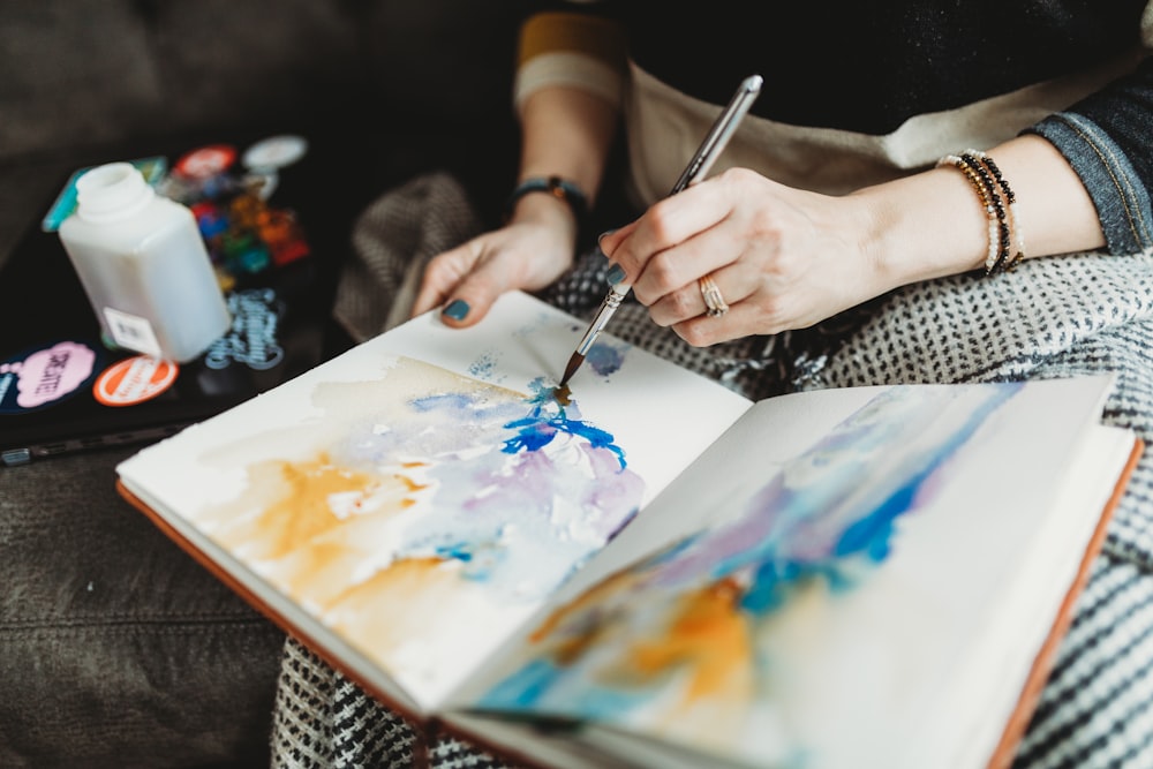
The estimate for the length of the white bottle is 4 inches.
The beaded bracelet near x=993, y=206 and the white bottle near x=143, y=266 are 14 inches apart.
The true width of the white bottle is 2 inches.
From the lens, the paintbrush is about 18 inches away.
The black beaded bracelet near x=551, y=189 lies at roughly 24 inches from the camera.
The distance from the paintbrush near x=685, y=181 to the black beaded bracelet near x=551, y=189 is 6 inches.
